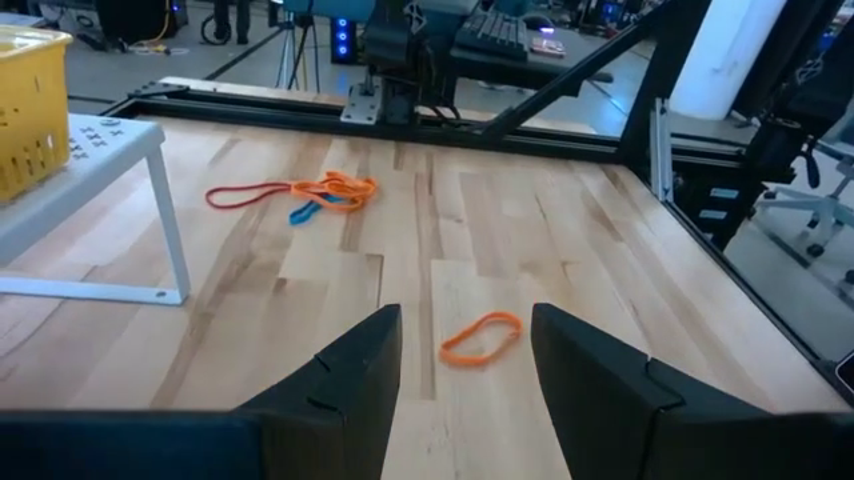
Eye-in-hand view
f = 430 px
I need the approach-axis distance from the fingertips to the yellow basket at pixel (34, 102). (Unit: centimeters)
9.0 cm in the pointing direction.

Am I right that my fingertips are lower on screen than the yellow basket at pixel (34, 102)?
Yes.

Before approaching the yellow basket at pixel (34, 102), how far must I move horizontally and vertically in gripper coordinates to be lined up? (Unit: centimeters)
It's 17.6 cm to the left and 5.0 cm up in the gripper's frame.

